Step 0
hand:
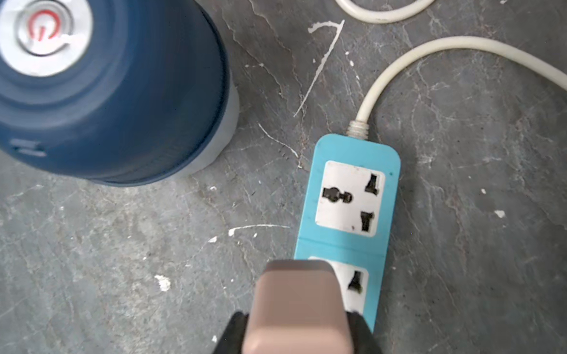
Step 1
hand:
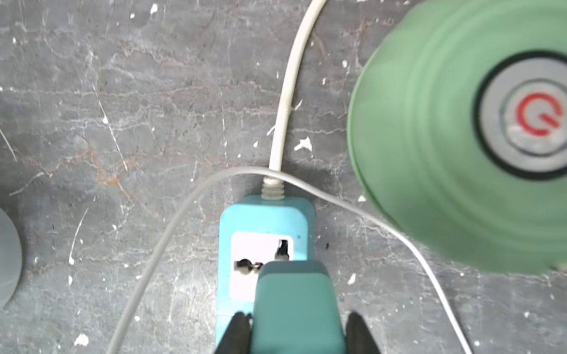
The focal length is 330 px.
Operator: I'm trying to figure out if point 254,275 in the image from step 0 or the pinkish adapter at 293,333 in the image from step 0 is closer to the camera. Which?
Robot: The pinkish adapter at 293,333 in the image from step 0.
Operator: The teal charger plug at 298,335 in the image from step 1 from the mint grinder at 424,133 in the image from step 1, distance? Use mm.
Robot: Roughly 55 mm.
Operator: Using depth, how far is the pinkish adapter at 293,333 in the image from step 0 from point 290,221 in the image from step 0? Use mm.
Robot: Roughly 136 mm.
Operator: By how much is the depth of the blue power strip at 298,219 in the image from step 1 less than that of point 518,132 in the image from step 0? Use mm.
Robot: 36 mm.
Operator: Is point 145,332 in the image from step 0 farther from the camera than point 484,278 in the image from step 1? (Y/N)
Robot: Y.
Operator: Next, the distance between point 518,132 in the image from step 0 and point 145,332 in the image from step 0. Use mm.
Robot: Roughly 263 mm.
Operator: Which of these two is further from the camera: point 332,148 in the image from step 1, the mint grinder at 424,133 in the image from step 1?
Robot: Point 332,148 in the image from step 1.
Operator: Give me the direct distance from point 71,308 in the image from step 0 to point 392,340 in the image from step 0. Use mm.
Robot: Roughly 199 mm.
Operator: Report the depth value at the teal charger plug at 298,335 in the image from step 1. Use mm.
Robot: Roughly 79 mm.
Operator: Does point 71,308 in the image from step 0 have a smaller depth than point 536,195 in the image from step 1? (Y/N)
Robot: N.
